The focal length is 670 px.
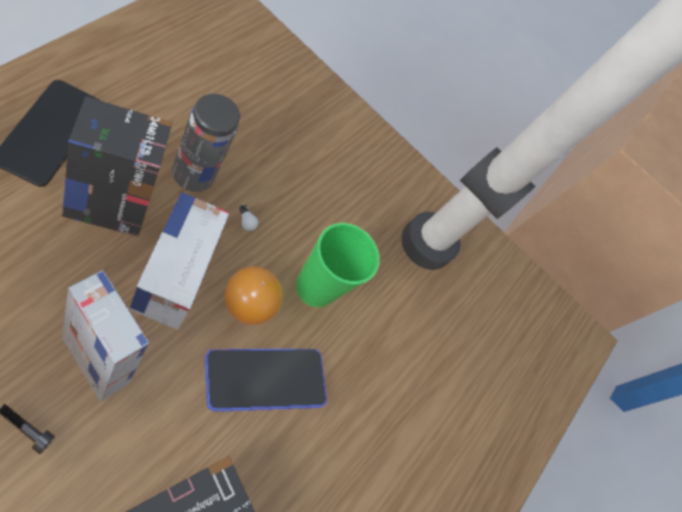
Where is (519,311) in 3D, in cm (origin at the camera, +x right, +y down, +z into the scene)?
(25.8, 7.8, 102.0)

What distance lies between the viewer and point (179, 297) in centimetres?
74.3

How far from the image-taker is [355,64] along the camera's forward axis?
2222mm

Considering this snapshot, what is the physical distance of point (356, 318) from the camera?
90.9cm

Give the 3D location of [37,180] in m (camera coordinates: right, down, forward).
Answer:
(-0.378, -0.093, 0.802)

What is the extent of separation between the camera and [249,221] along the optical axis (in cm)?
88.1

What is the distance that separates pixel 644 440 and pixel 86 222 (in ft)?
5.79

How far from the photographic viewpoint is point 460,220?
35.19 inches

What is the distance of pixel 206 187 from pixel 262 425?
313mm

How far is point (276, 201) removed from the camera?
0.94 meters

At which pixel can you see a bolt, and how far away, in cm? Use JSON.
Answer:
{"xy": [27, 429], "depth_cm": 68.4}

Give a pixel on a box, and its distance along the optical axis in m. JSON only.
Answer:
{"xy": [101, 335], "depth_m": 0.615}

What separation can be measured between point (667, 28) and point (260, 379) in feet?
1.81

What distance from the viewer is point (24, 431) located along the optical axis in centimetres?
68.4

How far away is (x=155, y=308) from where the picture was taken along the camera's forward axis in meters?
0.77
